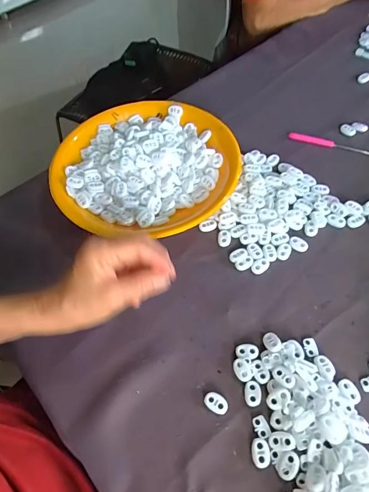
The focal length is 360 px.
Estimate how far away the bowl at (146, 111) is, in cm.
47.8
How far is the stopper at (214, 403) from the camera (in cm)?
33.4
